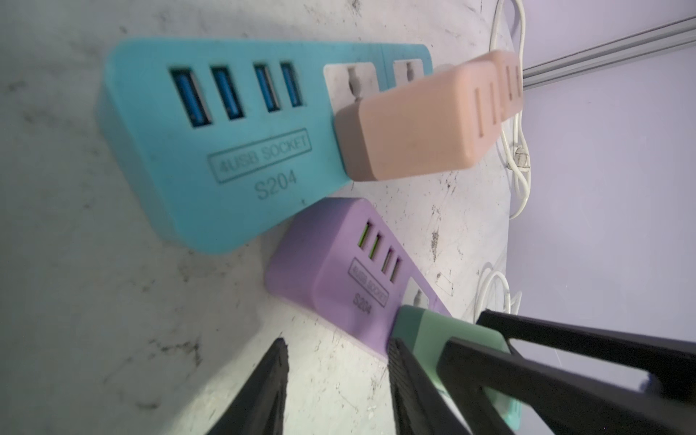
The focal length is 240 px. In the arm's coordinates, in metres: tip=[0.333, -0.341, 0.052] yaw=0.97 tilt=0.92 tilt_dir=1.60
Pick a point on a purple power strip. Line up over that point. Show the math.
Purple power strip: pixel (342, 268)
Where the gripper would land: (289, 329)
Error right in the image ≈ 0.002 m
Error up in the image ≈ 0.031 m
Image right, in the arm's axes = (cos(yaw), sin(yaw)) = (cos(0.97), sin(0.97)) = (0.565, 0.825)
Image up, in the arm's axes = (-sin(yaw), cos(yaw)) = (-0.825, 0.565)
Move = error right · image right + error up · image up = 0.002 · (0.565, 0.825) + 0.031 · (-0.825, 0.565) = (-0.024, 0.019) m
Goal = tip + move = (0.333, -0.341) + (-0.024, 0.019) = (0.309, -0.322) m
Distance to move = √((-0.024)² + 0.019²) = 0.031 m
Lined up to begin with (within 0.02 m)? 0.031 ≥ 0.02, so no
